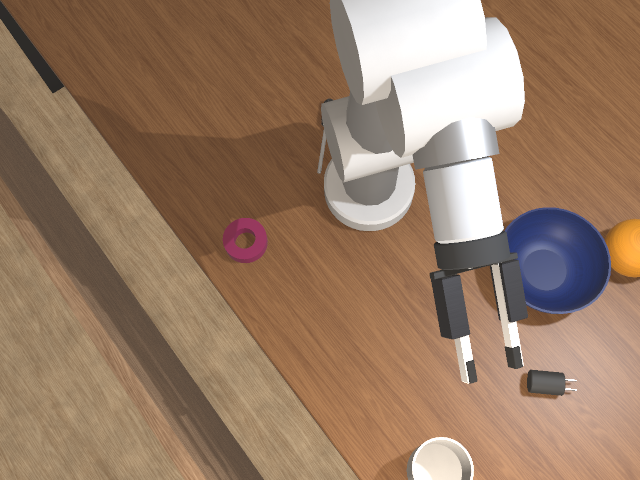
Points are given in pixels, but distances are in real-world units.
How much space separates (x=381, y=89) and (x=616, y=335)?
603 millimetres

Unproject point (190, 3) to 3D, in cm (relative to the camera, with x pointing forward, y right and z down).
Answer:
(125.2, -21.9, -40.1)

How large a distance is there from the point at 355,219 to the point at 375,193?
5.6cm

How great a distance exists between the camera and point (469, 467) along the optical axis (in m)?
0.927

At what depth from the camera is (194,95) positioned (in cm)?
119.2

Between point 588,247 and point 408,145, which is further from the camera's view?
point 588,247

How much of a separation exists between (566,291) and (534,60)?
0.390m

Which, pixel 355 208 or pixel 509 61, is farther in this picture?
pixel 355 208

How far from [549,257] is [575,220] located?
66mm

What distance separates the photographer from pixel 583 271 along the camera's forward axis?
1.064m

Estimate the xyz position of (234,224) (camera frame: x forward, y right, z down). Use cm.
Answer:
(109.5, -12.7, -2.3)

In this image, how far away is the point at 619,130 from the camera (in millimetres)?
1152

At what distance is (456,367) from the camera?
1035 millimetres

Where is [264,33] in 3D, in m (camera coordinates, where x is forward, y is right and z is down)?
(1.228, -0.092, -0.343)

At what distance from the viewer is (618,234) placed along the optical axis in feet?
3.373

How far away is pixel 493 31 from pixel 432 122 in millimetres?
97

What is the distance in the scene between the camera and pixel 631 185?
3.678 ft

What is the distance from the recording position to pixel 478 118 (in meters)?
0.657

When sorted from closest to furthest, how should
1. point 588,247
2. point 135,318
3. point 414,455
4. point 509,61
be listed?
point 509,61 → point 414,455 → point 588,247 → point 135,318

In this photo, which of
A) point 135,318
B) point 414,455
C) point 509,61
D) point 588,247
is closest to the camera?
point 509,61

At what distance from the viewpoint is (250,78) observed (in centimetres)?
120.0

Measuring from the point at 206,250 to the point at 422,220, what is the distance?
1.072ft
